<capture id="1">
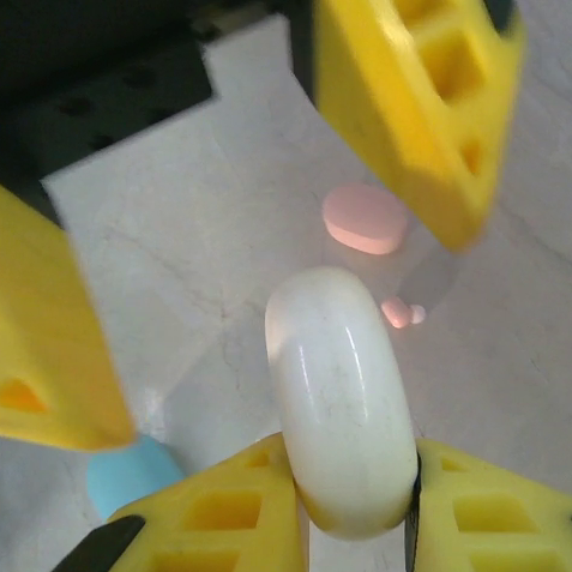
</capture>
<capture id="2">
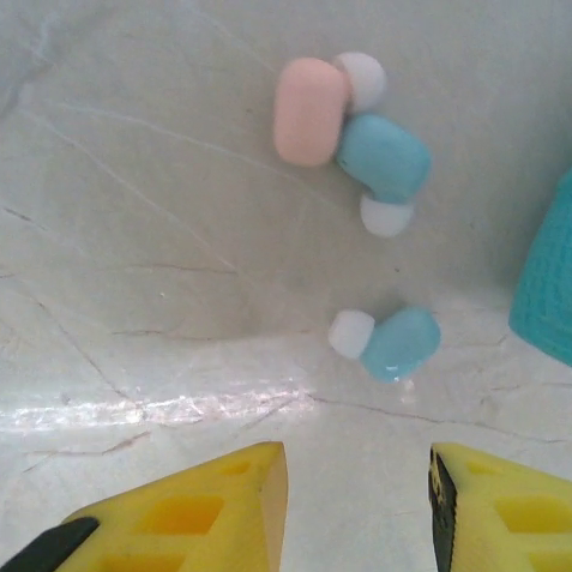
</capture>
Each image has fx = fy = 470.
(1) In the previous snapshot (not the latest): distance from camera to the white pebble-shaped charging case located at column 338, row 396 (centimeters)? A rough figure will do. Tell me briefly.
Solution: Estimated at 7 cm.
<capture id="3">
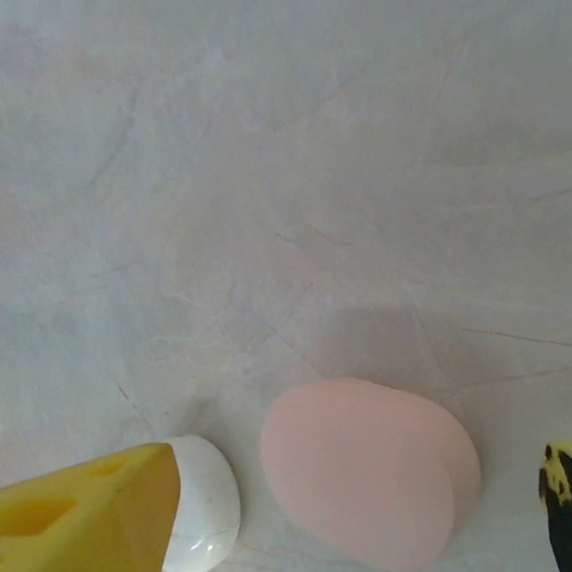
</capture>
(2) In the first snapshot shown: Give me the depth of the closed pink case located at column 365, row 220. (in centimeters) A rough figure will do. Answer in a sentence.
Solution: That's 31 cm.
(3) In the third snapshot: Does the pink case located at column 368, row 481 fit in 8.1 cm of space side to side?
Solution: yes
